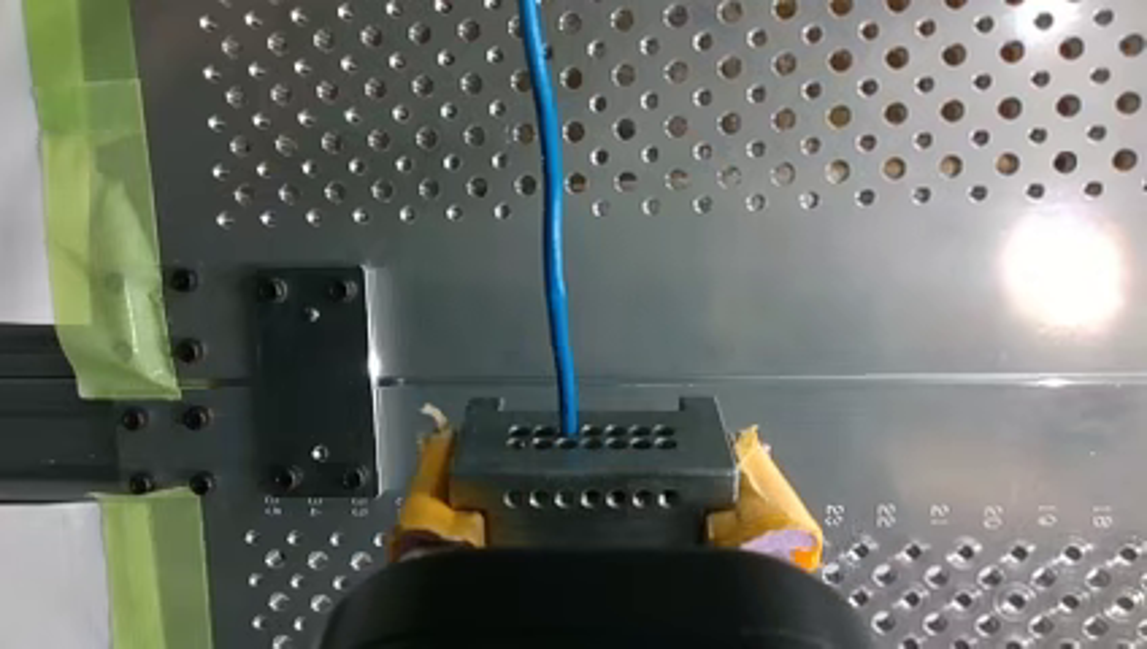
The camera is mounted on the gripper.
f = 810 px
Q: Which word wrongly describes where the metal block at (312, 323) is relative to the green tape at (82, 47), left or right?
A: left
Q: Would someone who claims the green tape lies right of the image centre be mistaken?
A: yes
